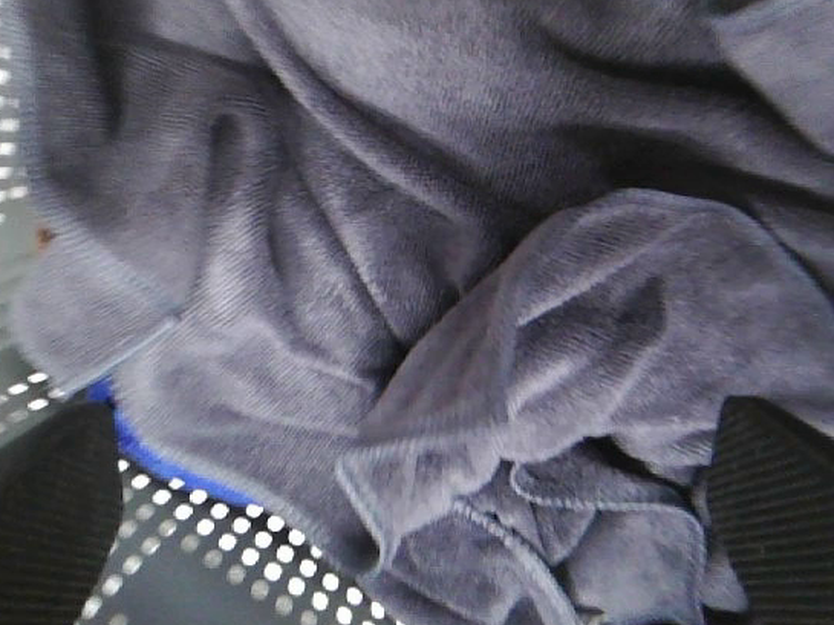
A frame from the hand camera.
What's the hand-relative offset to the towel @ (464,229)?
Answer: 1.6 centimetres to the right, 0.3 centimetres up and 10.4 centimetres forward in the hand's frame.
